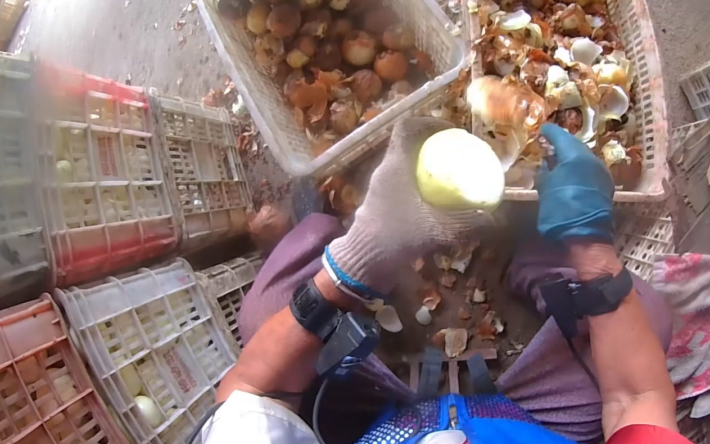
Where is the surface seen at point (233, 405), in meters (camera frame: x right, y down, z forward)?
(-0.112, 0.156, 0.257)

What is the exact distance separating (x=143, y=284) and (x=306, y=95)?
1.566 ft

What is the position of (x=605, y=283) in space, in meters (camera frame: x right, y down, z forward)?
(0.231, 0.059, 0.258)

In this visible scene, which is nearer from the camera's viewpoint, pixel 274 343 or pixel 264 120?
pixel 274 343

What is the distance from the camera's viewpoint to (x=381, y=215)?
0.27 metres

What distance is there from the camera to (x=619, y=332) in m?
0.24

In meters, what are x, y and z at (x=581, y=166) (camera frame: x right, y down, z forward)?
(0.218, -0.055, 0.282)

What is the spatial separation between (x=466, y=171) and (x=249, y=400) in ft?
0.87

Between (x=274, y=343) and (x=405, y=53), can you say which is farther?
(x=405, y=53)

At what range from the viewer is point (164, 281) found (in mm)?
505

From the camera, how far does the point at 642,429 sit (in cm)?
15.7

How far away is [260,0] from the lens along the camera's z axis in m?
0.60

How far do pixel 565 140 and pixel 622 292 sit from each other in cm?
16.5

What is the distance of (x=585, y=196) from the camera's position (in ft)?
0.90

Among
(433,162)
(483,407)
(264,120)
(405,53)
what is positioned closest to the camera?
(433,162)

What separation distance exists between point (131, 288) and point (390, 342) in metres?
0.61

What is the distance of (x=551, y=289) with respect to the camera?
0.30m

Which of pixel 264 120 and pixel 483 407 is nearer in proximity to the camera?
pixel 483 407

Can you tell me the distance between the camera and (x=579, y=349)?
0.31 m

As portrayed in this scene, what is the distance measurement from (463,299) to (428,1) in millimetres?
623

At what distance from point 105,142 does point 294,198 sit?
0.45 metres

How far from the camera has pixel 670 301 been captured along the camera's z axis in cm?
32.0

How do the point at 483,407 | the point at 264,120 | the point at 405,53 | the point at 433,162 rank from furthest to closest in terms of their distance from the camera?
the point at 405,53
the point at 264,120
the point at 483,407
the point at 433,162
